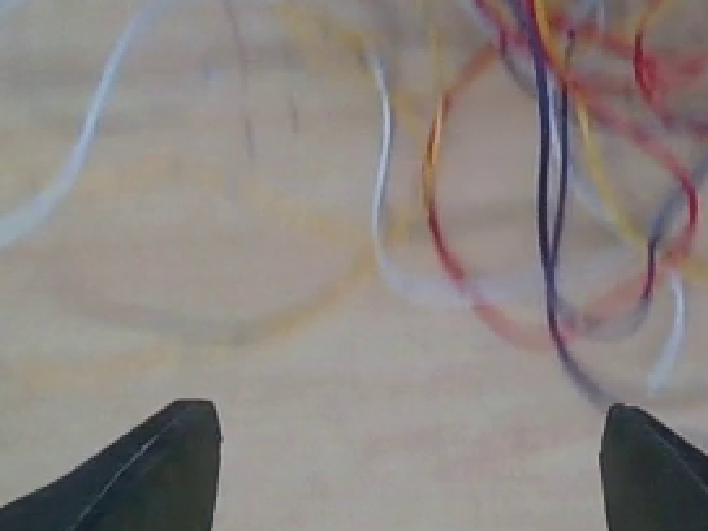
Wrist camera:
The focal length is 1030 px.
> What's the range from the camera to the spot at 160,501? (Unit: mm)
114 mm
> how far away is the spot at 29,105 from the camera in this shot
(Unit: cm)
29 cm
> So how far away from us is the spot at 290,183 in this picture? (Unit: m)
0.28 m
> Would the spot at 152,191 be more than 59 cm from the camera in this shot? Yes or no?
No
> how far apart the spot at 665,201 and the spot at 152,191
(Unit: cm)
14 cm
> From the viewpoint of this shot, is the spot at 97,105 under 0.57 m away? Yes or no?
Yes
